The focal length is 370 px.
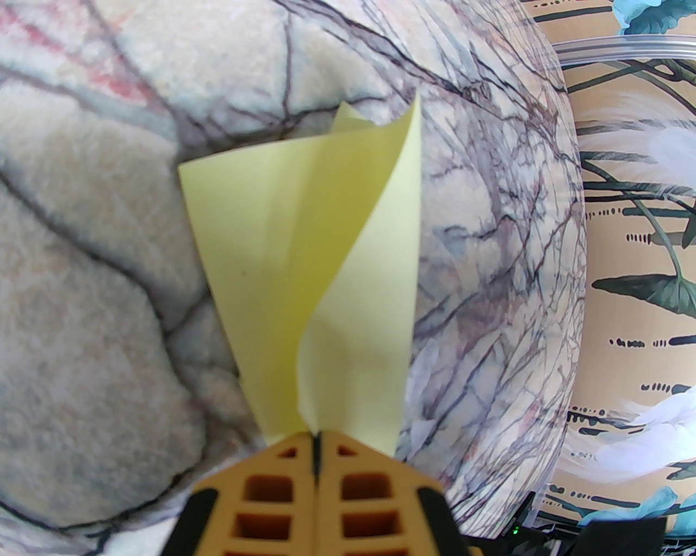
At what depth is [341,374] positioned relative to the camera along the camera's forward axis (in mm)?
93

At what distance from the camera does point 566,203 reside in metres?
0.343

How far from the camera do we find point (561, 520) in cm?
51.2

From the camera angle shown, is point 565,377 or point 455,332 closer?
point 455,332

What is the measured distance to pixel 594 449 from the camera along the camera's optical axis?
1.582 feet

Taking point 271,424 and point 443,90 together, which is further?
point 443,90

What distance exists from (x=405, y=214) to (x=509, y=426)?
251 mm

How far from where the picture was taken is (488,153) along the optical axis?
0.620ft

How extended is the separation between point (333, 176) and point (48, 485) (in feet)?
0.372

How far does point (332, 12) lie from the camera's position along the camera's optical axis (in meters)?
0.111

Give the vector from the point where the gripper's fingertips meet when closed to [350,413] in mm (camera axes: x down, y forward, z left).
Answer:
(-4, 5, -15)

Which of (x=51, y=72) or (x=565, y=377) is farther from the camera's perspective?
(x=565, y=377)

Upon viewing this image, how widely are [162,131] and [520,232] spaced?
0.235 m

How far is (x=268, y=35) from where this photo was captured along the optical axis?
9.6 centimetres

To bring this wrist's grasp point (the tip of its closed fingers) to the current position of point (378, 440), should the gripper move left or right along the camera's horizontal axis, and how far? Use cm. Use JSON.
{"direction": "right", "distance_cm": 2.5}

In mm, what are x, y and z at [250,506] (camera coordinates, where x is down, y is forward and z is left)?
(45, 56, 12)

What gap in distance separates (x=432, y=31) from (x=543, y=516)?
3.118ft

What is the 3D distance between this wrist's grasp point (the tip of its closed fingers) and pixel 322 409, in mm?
10

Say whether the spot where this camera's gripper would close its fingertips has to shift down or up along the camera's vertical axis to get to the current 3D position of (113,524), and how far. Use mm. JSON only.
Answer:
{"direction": "down", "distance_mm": 28}

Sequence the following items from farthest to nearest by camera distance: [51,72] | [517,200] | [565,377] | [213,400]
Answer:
[565,377]
[517,200]
[213,400]
[51,72]

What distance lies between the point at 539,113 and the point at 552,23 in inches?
12.81

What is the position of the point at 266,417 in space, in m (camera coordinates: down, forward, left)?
(0.041, 0.093, 0.014)

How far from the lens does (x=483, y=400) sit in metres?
0.200

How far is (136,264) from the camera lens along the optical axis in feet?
0.254

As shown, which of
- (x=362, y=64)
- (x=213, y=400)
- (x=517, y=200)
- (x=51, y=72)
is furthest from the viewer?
(x=517, y=200)

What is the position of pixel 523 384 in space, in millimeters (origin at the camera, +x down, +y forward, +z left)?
(99, 256, -176)

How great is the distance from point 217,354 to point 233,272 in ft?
0.075
